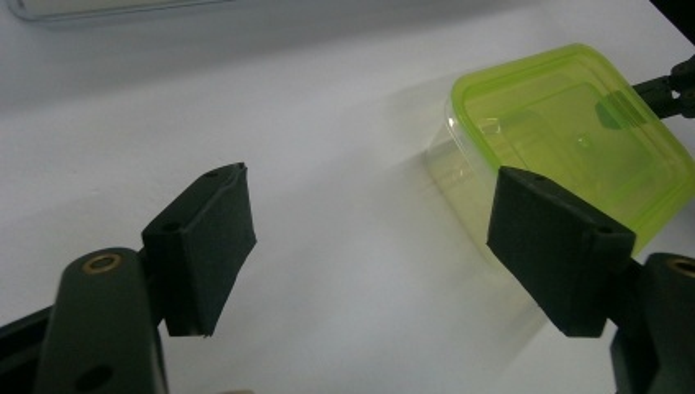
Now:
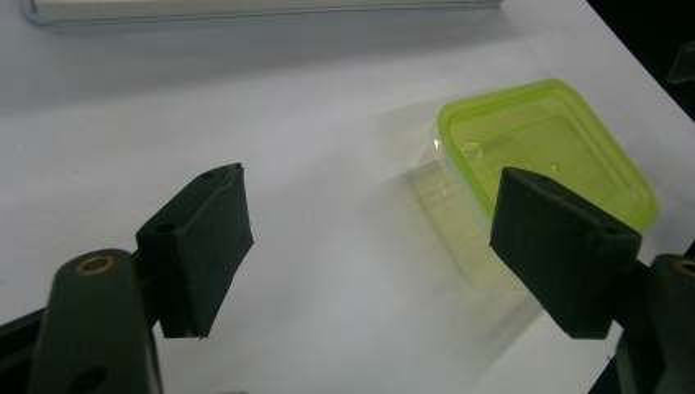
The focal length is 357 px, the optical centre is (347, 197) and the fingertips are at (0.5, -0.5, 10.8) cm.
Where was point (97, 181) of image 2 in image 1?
[97, 179]
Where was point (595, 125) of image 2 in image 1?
[626, 92]
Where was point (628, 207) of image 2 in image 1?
[665, 179]
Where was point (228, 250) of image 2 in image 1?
[232, 249]
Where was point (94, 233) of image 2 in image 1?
[96, 233]
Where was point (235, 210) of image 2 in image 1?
[238, 210]
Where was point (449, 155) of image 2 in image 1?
[466, 133]
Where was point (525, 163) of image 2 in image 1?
[548, 138]
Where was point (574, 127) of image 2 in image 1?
[602, 95]
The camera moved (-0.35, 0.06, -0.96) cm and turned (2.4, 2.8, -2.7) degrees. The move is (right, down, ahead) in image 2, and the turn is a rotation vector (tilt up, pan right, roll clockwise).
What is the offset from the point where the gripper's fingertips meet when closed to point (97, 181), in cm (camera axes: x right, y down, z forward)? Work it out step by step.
In image 1: (97, 179)
Lens distortion: small
Without the rotation = (97, 179) rotated by (-2.4, -2.8, 2.7) degrees = (71, 181)
Parallax in x = 71 - 97 = -26 px
Pixels from centre = 71 - 347 = -276 px
Depth = (focal length · move right - pixels from centre · move ahead) / parallax = (357 · (-0.35) - (-276) · (-0.96)) / (-26) = (-124.95 - 264.96) / (-26) = -389.91 / (-26) = 15.0 cm
Right of the camera = (x - centre x) · depth / focal length = (97 - 347) · 15.0 / 357 = -10.5 cm
Down from the camera = (y - centre y) · depth / focal length = (181 - 197) · 15.0 / 357 = -0.7 cm
From the fingertips = (right, down, depth) - fingertips = (-10.5, -0.7, 15.0) - (0.5, -0.5, 10.8) = (-11.0, -0.2, 4.2) cm
Would closing now pinch that exact spot? no
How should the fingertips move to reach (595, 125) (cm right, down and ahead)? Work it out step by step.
In image 1: (626, 92)
Lens distortion: small
Without the rotation = (626, 92) rotated by (-2.4, -2.8, 2.7) degrees = (600, 124)
Parallax in x = 600 - 595 = 5 px, too small to triangulate
Depth by eye ≈ 24.3 cm
Right of the camera ≈ 17.1 cm
Down from the camera ≈ -4.9 cm
From the fingertips = (right, down, depth) - fingertips = (17.1, -4.9, 24.3) - (0.5, -0.5, 10.8) = (16.6, -4.4, 13.5) cm
Would closing now pinch that exact spot? no
